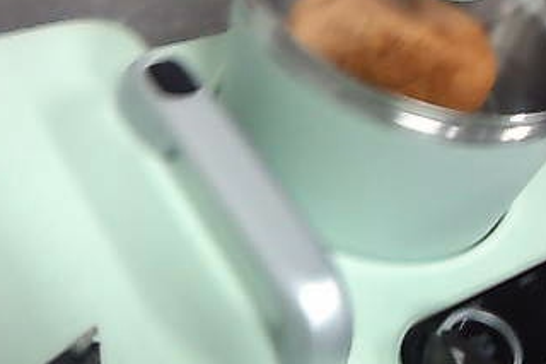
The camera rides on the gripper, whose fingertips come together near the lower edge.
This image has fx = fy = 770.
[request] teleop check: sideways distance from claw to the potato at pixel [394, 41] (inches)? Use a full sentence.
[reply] The left/right gap between the gripper fingers and the potato at pixel [394, 41] measures 2.0 in to the right.
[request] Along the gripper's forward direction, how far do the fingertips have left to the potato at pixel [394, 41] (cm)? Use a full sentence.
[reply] Counting only the direction the gripper points, the potato at pixel [394, 41] is ahead of the jaw tips by 21.0 cm.
